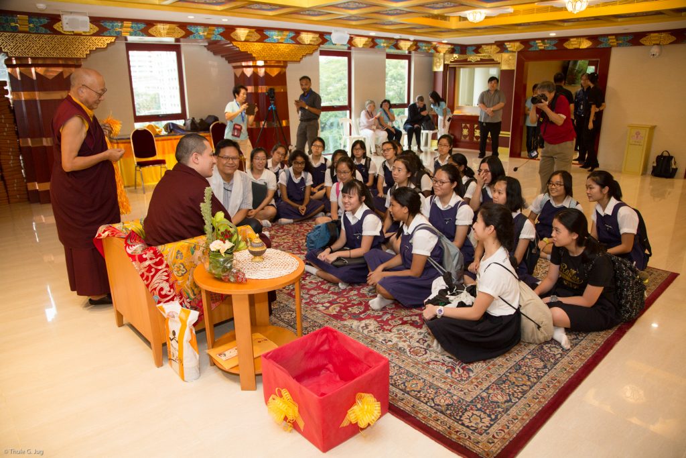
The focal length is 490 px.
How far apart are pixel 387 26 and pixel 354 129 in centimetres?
334

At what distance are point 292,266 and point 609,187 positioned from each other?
256 cm

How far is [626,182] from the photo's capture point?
8.22 metres

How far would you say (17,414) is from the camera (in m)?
2.53

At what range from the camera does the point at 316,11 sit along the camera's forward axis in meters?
7.16

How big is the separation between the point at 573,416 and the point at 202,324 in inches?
86.1

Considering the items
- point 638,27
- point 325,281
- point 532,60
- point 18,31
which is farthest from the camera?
point 532,60

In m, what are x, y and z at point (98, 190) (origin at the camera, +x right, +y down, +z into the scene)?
(-1.78, -0.28, 3.59)

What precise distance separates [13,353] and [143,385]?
3.35 ft

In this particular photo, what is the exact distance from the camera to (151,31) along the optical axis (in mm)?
7469

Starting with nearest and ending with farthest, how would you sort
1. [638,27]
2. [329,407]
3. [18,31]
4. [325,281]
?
[329,407], [325,281], [18,31], [638,27]

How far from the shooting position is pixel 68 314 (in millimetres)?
3639

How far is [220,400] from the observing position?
103 inches

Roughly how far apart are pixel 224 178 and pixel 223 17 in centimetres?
407

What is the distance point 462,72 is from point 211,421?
12.3 m

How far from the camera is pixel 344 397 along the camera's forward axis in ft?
7.13

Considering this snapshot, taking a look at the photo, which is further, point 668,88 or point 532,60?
point 532,60

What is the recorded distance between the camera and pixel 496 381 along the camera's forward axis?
2.73 metres

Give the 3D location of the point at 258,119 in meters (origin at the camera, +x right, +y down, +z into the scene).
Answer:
(-1.57, -2.05, 9.20)

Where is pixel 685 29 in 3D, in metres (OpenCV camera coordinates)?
(5.76, -3.34, 8.28)

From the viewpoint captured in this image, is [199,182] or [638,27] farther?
[638,27]

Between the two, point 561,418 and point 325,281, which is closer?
point 561,418

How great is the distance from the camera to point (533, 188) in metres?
7.73
